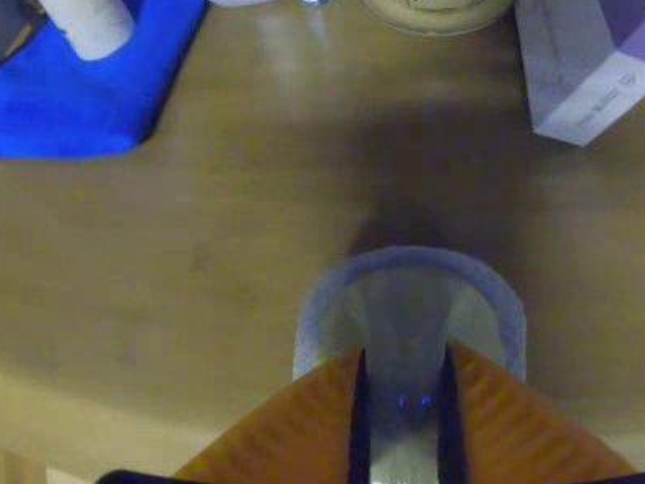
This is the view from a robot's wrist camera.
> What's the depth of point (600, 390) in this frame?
Depth: 0.171 m.
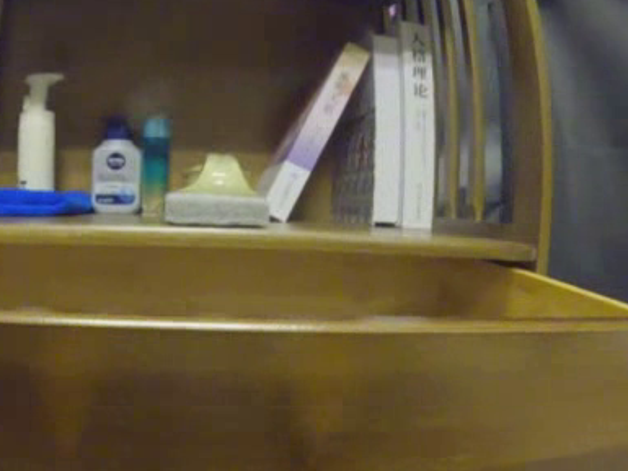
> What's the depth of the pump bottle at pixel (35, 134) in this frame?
Depth: 0.544 m.
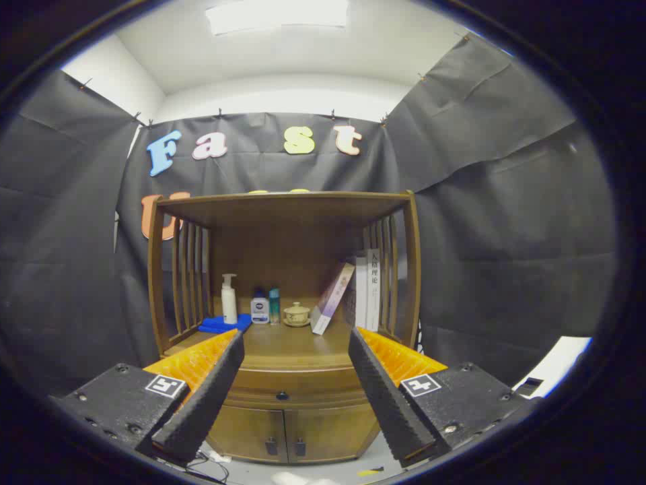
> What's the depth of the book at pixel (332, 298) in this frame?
Depth: 0.572 m.
